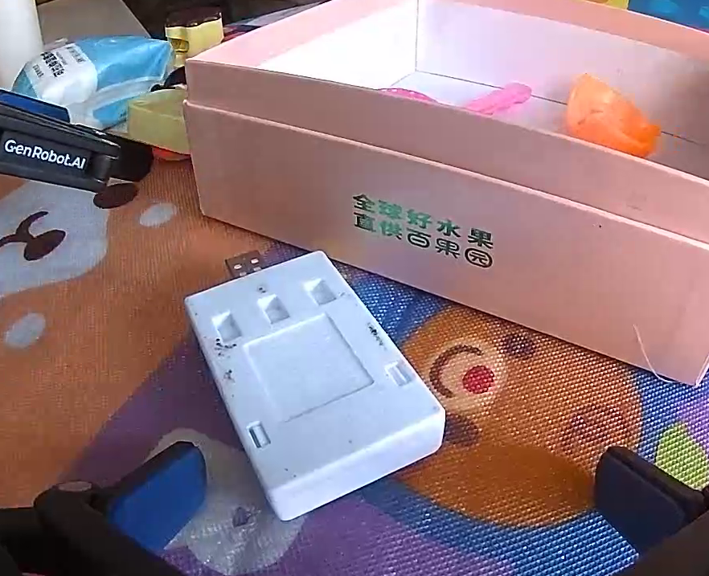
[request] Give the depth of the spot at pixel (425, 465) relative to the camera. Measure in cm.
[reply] about 15.6 centimeters
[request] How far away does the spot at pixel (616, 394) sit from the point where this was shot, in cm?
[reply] about 17.0 centimeters
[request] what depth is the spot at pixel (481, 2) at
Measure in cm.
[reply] about 31.5 centimeters
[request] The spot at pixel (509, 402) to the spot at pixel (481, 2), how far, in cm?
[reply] about 24.8 centimeters
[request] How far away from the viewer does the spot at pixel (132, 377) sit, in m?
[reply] about 0.183 meters
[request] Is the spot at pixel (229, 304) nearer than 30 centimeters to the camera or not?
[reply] yes
